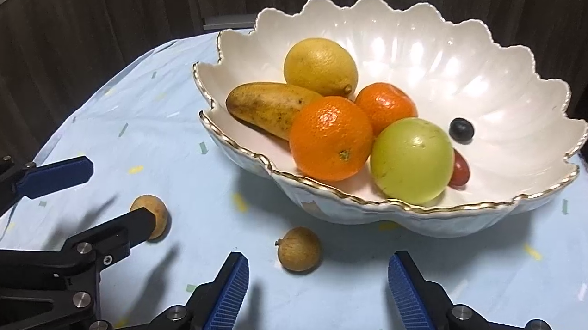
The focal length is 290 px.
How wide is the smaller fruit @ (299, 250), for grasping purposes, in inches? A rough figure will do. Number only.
1

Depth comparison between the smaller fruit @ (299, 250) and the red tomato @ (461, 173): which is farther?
red tomato

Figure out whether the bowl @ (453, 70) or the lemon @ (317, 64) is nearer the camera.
lemon

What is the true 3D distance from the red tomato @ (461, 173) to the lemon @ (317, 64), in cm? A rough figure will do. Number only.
12

